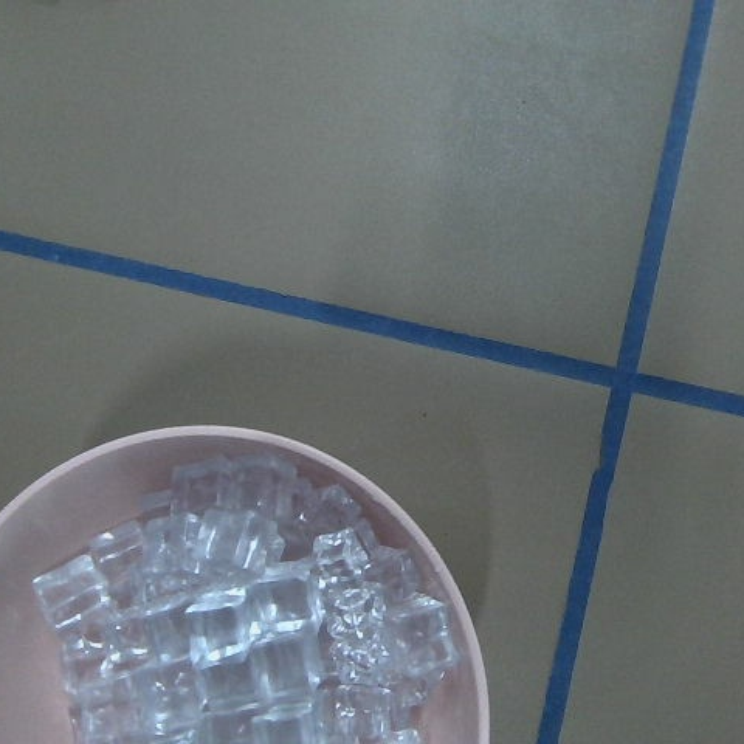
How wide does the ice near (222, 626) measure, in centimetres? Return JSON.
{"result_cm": 3}

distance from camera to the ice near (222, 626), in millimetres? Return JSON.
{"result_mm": 286}

